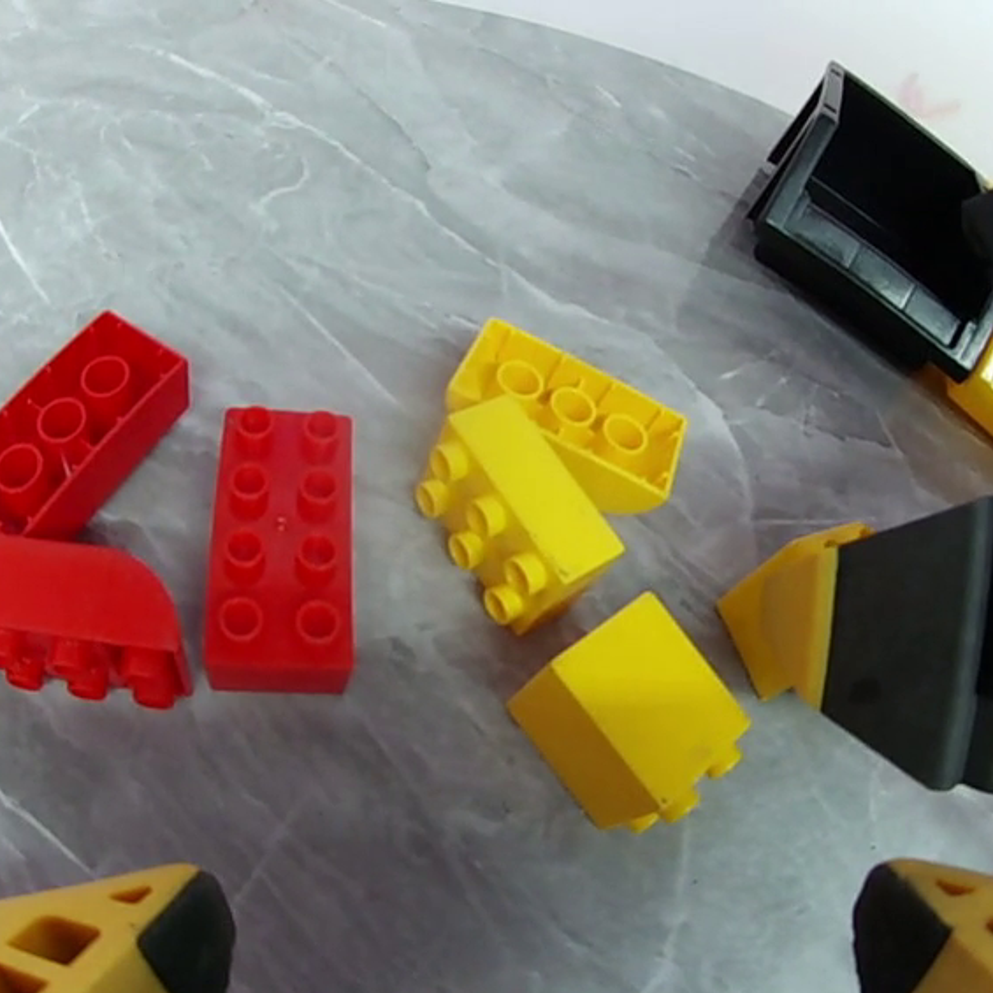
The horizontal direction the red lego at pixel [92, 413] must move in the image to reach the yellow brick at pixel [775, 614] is right.
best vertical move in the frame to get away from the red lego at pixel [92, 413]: down
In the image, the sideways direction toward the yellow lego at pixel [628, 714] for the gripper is right.
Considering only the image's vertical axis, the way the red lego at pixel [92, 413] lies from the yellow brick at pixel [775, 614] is up.
